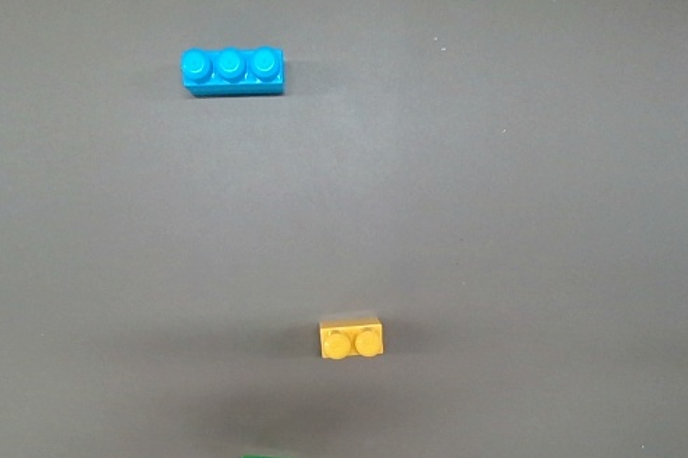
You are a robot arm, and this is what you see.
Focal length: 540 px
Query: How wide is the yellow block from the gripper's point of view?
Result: 3.5 cm
